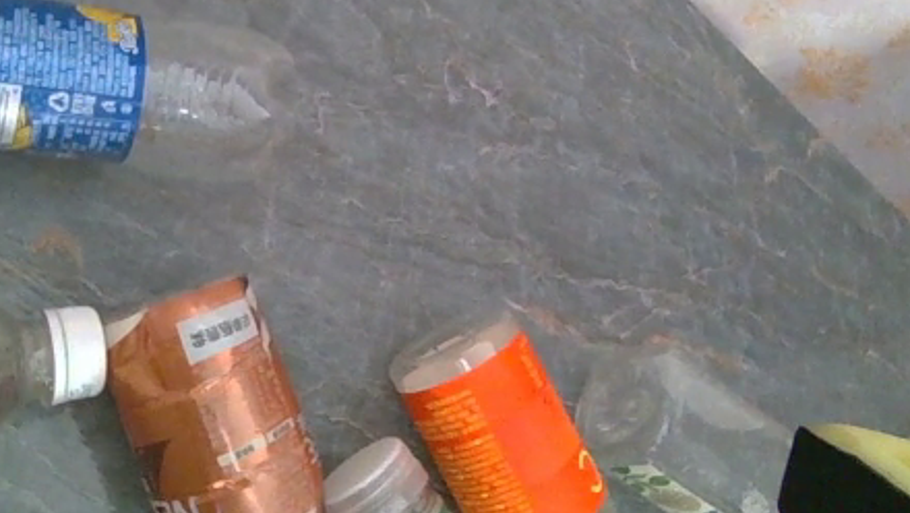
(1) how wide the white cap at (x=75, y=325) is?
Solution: ~1.6 centimetres
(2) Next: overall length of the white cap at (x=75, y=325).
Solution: ~2.9 centimetres
